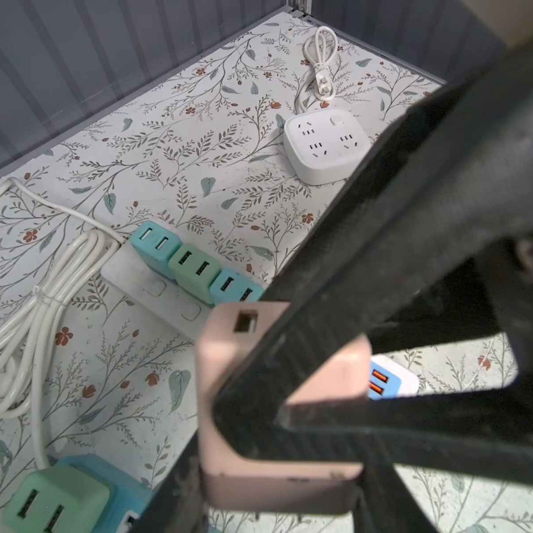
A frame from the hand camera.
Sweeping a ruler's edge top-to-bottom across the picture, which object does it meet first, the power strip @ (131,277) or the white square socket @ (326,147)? The white square socket
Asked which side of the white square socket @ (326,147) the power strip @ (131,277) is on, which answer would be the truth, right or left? Left
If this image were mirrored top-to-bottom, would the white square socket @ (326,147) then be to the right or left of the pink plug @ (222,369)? Right
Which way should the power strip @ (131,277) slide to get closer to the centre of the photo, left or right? Right
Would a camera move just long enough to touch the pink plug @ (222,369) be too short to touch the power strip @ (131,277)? Yes
